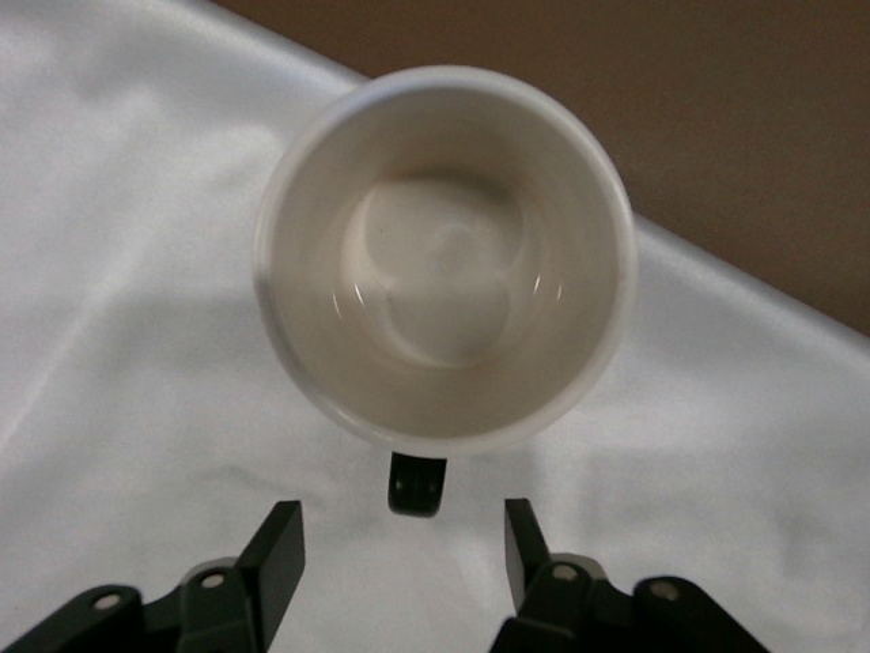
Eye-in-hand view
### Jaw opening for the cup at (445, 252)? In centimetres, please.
Maybe 9.4 cm.

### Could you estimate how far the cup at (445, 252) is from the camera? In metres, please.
I'd say 0.209 m.

